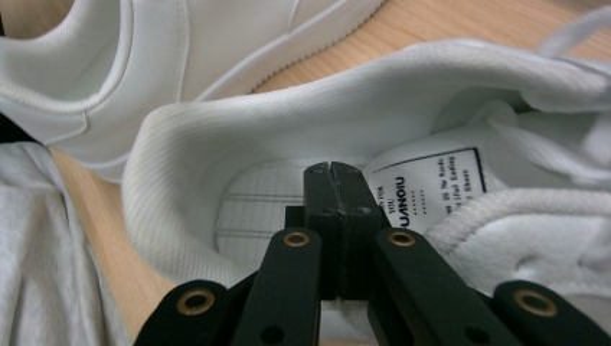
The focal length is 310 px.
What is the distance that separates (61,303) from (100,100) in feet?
0.481

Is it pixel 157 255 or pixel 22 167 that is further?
pixel 22 167

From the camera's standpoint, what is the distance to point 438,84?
0.114 metres

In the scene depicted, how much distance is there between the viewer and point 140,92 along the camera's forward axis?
0.513 feet

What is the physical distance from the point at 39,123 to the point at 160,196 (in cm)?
8.8

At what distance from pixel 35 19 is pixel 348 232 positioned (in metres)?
0.425

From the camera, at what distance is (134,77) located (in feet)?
0.495

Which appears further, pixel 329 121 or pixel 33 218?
pixel 33 218

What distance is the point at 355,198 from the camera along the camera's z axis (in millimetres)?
86

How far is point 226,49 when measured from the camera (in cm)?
17.5

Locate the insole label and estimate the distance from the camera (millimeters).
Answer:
[434,182], 136 millimeters

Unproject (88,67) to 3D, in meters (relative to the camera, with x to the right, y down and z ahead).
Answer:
(-0.139, -0.068, 0.199)

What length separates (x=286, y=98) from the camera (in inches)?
4.88

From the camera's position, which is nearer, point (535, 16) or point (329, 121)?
point (329, 121)

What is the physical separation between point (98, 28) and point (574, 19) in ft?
0.915

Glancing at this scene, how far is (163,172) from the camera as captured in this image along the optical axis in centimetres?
11.5

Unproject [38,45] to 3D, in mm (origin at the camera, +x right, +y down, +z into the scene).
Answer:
(-147, -70, 172)

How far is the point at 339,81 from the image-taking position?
114mm
